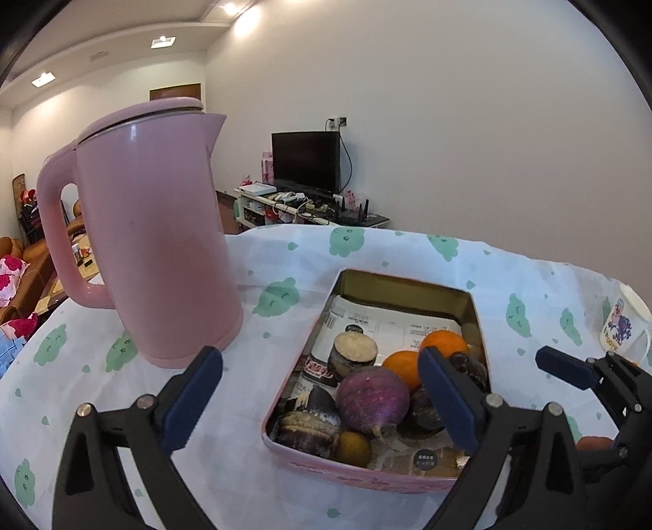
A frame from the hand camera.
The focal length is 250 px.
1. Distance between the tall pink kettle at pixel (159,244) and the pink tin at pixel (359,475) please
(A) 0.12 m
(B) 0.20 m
B
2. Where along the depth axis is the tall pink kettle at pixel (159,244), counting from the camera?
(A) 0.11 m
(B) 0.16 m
B
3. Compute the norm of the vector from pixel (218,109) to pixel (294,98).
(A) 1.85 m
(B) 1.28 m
A
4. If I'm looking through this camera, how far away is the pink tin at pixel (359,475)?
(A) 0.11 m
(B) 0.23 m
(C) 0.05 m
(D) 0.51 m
A
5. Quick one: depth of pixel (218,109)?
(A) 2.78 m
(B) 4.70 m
A
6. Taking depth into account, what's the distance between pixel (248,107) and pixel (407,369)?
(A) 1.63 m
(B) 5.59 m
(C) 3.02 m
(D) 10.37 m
C
